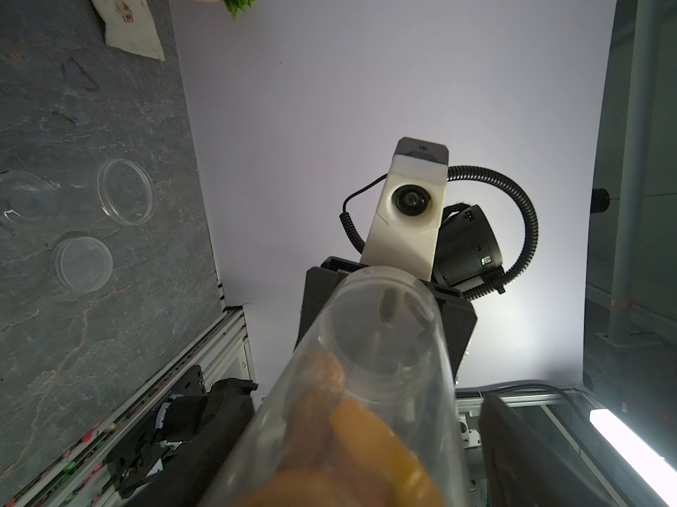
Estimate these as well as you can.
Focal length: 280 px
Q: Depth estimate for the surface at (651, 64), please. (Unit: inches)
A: 58 inches
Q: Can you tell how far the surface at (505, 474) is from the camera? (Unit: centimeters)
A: 8 centimeters
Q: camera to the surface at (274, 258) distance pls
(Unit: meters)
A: 0.73 meters
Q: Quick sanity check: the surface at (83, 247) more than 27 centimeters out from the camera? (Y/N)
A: Y
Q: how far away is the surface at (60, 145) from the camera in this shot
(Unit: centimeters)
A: 36 centimeters
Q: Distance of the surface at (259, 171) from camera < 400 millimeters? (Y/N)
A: N
